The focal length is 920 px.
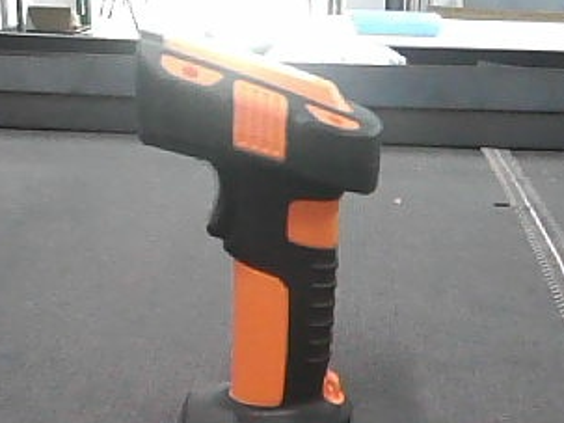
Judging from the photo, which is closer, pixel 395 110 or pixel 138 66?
pixel 138 66

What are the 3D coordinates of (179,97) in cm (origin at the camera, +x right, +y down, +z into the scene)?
(-3.7, -4.0, 33.5)

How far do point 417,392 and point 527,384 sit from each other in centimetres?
5.9

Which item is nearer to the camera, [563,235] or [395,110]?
[563,235]

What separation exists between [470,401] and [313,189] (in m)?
0.167

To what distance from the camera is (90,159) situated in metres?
0.895

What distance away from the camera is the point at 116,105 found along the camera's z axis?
3.258 ft

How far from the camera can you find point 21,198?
0.770 m

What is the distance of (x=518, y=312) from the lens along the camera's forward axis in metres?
0.570

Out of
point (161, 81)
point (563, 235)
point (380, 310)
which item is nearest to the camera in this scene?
point (161, 81)

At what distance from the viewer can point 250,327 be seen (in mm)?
385

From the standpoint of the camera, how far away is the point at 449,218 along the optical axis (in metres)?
0.743

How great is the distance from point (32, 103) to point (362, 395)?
65.3cm

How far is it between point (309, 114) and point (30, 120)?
72.4 centimetres

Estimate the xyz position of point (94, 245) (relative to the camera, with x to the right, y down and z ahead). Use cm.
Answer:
(-13.6, 2.4, 66.6)

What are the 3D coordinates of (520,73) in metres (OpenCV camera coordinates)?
(0.237, -0.137, 0.938)

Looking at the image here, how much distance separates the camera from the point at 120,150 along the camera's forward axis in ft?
3.047

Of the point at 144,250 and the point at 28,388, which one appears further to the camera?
the point at 144,250

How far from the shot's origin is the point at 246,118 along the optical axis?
0.339 meters

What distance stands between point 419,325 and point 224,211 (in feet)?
0.712

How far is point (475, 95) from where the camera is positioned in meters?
0.950

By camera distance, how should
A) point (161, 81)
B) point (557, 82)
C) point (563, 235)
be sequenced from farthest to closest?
point (557, 82), point (563, 235), point (161, 81)

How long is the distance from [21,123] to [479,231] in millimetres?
536
